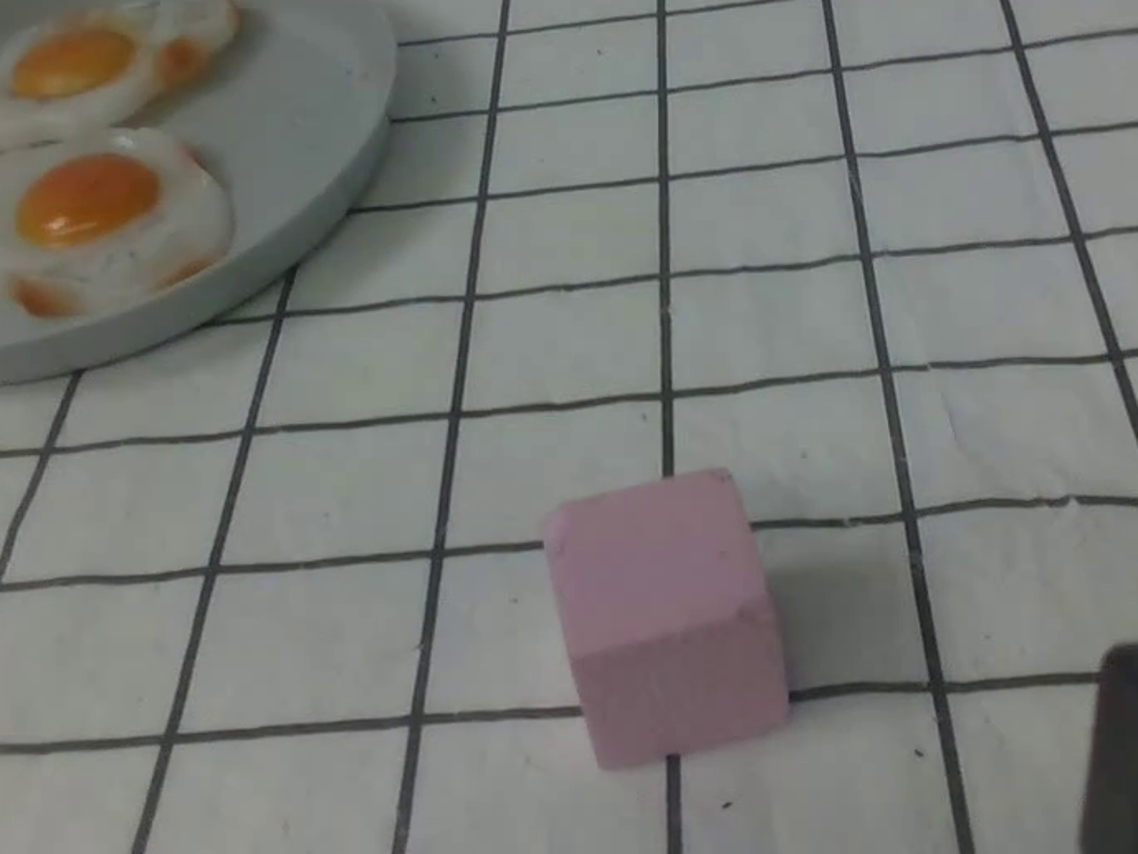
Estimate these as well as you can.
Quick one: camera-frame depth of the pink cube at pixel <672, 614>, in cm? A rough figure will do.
24 cm.

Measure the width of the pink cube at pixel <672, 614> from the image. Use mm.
34 mm.

